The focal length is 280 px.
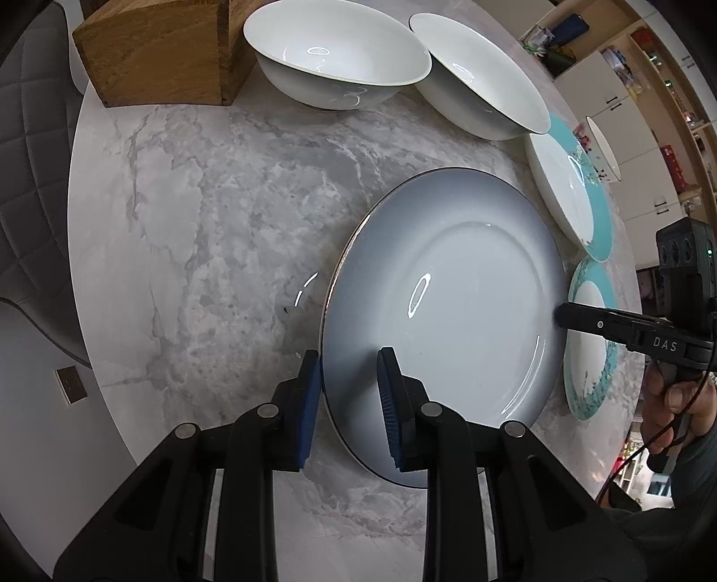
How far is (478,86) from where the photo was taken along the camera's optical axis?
0.25m

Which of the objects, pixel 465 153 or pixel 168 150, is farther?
pixel 465 153

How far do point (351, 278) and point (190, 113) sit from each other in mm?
188

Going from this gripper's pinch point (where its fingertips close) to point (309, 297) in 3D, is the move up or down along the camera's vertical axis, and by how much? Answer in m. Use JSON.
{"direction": "up", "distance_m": 0.030}

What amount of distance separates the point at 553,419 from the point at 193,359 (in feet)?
1.20

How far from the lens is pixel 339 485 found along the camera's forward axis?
0.16 metres

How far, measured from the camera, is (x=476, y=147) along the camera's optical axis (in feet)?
0.80

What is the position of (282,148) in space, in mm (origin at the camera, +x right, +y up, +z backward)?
(-50, 103, -181)

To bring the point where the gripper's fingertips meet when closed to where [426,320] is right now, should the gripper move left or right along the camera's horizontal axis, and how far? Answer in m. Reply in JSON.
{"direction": "right", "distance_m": 0.045}

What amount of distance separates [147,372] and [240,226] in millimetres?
113

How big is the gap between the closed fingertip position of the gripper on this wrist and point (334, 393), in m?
0.02

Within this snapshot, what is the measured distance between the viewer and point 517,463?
52 mm

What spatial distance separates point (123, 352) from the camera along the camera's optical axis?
13.3 centimetres

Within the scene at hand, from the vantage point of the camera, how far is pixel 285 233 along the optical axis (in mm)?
175

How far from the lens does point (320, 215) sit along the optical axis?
7.20 inches

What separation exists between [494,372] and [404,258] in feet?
0.37

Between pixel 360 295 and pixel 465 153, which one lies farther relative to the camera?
pixel 465 153

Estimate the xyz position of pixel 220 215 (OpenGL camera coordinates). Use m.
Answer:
(-0.085, 0.048, -0.164)

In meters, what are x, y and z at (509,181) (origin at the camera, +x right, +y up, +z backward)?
(0.172, 0.118, -0.254)

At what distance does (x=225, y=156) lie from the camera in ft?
0.55

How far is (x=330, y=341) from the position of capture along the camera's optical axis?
13.6 cm

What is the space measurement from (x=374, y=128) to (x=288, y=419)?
22.1cm

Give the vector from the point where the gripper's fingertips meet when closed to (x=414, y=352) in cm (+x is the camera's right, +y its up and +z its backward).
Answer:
(3.8, -0.3, -3.1)

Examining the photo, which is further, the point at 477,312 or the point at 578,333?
the point at 578,333

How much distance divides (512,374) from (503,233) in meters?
0.11
